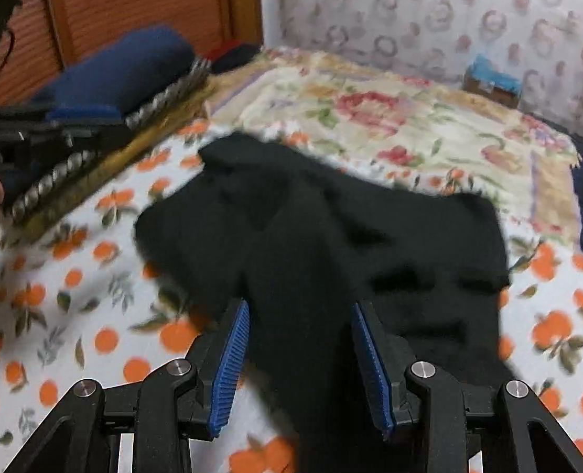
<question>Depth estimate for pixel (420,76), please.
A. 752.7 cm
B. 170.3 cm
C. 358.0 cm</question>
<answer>B.</answer>
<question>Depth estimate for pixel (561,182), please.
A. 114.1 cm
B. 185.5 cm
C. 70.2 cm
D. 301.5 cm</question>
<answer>C.</answer>
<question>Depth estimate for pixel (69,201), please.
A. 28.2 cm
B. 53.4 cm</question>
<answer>A.</answer>
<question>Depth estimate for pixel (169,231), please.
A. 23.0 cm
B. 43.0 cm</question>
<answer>A.</answer>
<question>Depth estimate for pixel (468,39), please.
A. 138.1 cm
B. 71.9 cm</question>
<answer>A.</answer>
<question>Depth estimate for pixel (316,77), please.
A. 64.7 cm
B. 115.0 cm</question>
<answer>B.</answer>
